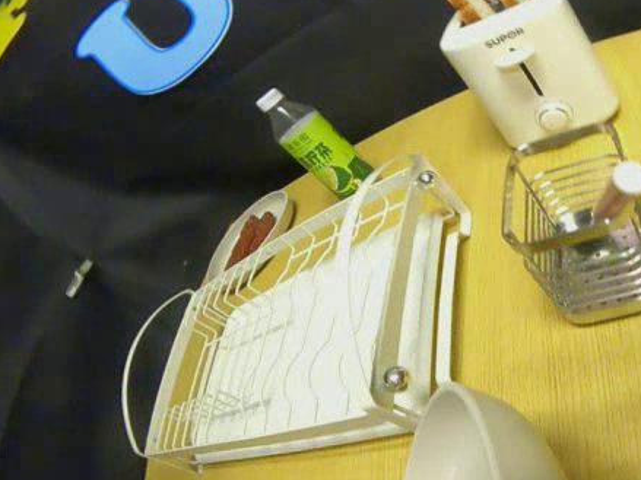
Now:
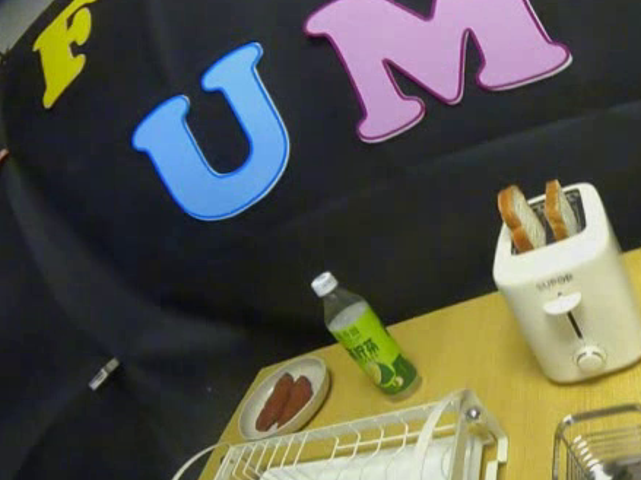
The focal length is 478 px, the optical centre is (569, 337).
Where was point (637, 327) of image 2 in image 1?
[604, 84]
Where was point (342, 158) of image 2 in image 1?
[285, 3]
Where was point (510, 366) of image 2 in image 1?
[474, 148]
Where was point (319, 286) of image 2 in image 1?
[264, 102]
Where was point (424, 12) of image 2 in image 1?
out of view
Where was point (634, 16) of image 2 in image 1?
out of view
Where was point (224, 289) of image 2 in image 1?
[183, 157]
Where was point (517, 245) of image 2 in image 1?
[466, 20]
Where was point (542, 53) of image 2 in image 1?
out of view
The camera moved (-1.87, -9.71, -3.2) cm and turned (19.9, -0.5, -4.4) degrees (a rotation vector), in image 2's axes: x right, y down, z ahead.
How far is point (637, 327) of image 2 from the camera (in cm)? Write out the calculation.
In image 1: (604, 84)
Lens distortion: too large to triangulate
Depth by eye ≈ 46.1 cm
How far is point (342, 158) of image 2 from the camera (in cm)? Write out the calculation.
In image 1: (285, 3)
Lens distortion: too large to triangulate
Depth by eye ≈ 62.2 cm
